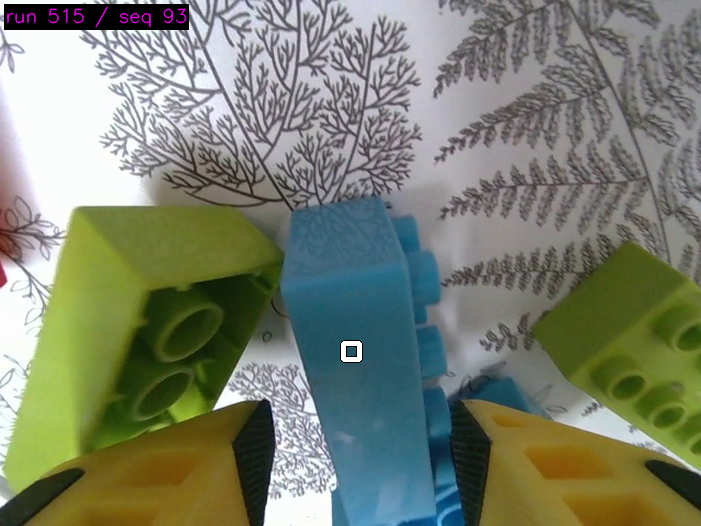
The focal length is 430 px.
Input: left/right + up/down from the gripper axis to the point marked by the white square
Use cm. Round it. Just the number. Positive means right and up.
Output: 0, 3
